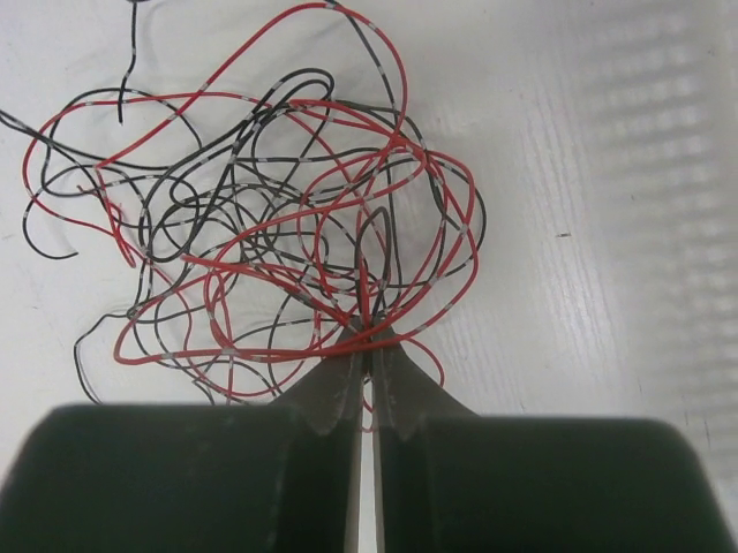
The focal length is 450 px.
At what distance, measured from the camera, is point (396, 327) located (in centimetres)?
21.0

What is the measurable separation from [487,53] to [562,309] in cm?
10.6

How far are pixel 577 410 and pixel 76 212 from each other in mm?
269

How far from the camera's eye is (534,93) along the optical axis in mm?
168

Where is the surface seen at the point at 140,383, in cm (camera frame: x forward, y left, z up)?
(26.2, 13.5, -5.9)

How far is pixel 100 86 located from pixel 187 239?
0.081 metres

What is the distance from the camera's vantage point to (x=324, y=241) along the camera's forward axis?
204 millimetres

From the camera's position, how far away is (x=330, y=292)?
195mm

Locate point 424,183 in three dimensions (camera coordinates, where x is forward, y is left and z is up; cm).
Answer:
(18.7, -2.3, 4.1)

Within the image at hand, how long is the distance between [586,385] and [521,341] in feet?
0.112

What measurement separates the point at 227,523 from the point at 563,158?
0.177 metres

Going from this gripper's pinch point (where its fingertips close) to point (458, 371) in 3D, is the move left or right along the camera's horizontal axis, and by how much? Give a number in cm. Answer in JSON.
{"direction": "right", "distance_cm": 4.2}

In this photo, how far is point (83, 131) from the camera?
0.726 feet

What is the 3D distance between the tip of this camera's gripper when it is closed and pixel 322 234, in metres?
0.070

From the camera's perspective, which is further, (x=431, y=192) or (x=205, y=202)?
(x=205, y=202)

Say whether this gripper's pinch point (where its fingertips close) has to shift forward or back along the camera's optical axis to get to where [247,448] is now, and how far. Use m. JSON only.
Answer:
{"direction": "back", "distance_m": 0.117}

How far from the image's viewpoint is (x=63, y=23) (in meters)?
0.207

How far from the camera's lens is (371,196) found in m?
0.195

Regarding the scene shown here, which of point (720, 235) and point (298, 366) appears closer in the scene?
point (720, 235)

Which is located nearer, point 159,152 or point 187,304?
point 159,152

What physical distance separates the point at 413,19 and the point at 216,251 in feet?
0.448

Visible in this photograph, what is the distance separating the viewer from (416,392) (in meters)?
0.087

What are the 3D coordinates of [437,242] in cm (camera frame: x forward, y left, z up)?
(19.4, -2.9, 1.7)

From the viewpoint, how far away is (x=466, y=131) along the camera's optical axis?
178 millimetres

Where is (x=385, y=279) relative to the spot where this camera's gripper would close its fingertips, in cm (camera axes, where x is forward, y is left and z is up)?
(4.3, -0.8, 1.9)
